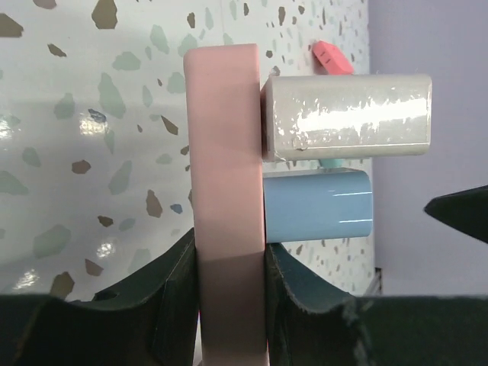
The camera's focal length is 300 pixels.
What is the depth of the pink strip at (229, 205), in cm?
11.0
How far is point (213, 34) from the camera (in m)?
0.25
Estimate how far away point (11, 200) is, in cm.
14.2
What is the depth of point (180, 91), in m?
0.23
